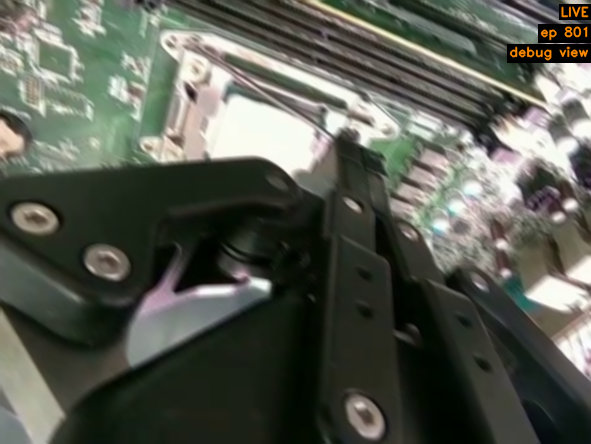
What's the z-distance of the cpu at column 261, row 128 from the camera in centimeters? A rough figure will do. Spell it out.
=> twenty-one centimetres
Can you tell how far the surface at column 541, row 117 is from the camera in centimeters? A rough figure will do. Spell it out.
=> eighteen centimetres
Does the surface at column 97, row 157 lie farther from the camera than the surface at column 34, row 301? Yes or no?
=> yes
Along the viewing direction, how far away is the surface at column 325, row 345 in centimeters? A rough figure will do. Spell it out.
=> seven centimetres
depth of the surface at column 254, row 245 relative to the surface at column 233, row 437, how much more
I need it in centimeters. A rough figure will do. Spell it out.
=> five centimetres
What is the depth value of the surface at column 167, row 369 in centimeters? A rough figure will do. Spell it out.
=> seven centimetres
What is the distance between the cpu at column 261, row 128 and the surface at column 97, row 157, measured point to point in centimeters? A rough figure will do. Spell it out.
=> nine centimetres
